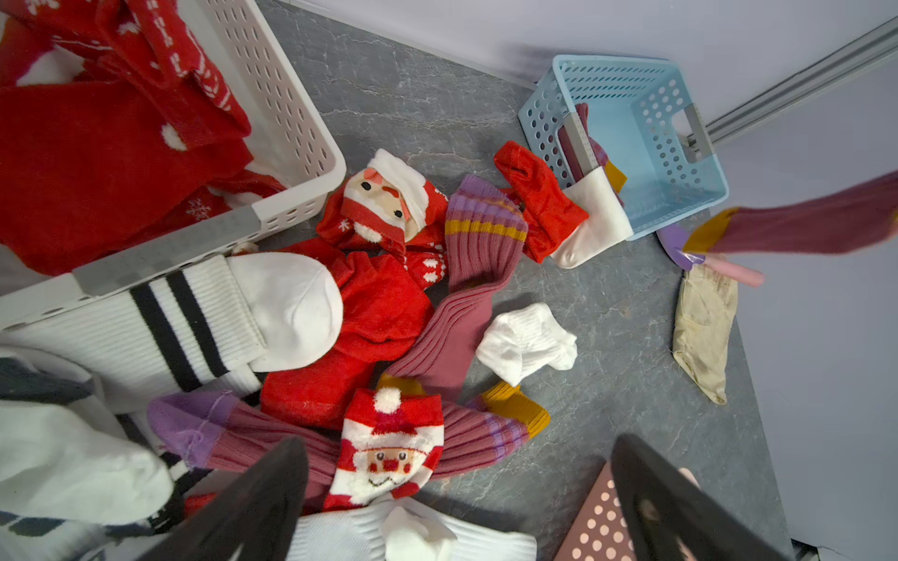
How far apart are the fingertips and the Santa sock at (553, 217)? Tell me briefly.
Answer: The fingertips are 28.3cm from the Santa sock at (553, 217).
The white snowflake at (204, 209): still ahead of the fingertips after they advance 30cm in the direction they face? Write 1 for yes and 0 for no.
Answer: 0
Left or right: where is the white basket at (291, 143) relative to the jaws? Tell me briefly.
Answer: From what I can see, left.
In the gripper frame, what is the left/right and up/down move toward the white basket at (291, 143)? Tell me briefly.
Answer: You'd move 13.2cm left and 6.3cm up.
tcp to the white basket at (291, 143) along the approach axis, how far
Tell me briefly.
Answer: 21.6cm or so.
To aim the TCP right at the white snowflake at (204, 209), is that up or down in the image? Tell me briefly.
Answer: Up, in its own frame.
